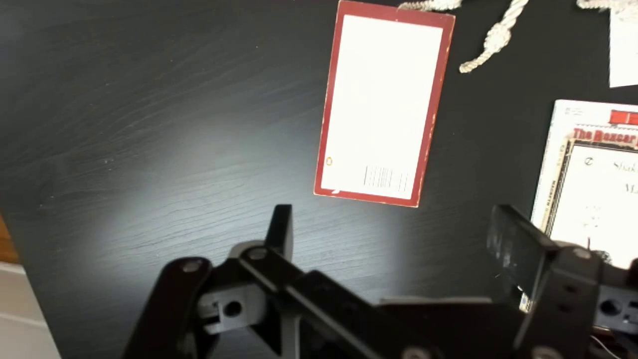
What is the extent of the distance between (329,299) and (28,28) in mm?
472

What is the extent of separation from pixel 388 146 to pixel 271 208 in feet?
0.46

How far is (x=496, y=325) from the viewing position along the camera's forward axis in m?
0.09

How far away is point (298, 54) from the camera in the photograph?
1.189 feet

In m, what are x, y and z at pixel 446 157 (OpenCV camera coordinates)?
(0.125, -0.023, 0.368)

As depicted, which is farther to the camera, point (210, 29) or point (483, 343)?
point (210, 29)

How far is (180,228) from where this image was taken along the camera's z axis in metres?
0.41

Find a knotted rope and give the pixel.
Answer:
(497, 39)

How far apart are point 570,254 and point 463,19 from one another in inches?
11.41

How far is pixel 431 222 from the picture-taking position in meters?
0.38

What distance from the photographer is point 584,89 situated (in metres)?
0.34

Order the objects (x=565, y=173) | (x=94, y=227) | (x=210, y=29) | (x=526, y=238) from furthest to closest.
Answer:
(x=94, y=227) → (x=210, y=29) → (x=565, y=173) → (x=526, y=238)

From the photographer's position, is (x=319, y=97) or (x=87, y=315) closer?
(x=319, y=97)

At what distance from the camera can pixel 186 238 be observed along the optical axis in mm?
411

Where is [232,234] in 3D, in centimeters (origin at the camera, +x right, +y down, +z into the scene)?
(-9.8, 6.0, 40.5)

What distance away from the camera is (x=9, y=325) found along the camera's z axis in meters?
0.75

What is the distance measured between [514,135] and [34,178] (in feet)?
1.71

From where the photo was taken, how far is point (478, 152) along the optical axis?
1.194 ft
